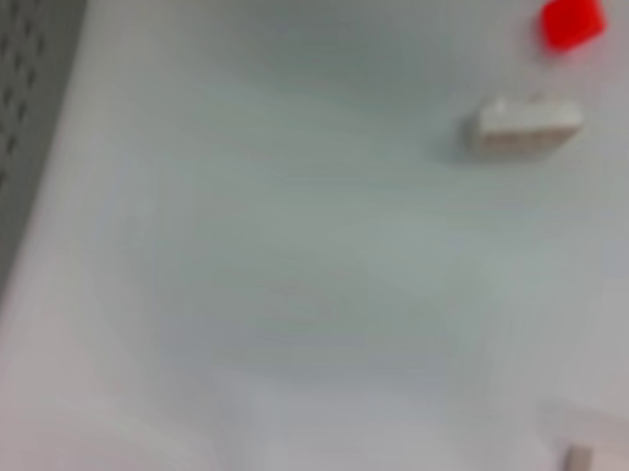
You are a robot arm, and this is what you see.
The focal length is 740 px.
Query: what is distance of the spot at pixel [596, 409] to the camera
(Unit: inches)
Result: Approximately 8.9 in
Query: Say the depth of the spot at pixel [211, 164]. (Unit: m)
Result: Approximately 0.240 m
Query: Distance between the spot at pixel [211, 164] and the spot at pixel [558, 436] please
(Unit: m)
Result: Approximately 0.134 m
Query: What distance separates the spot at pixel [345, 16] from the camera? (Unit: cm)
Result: Approximately 25.4 cm
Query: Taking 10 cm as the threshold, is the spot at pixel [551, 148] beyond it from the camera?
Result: Yes
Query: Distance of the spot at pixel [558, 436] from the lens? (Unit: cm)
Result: Approximately 22.4 cm
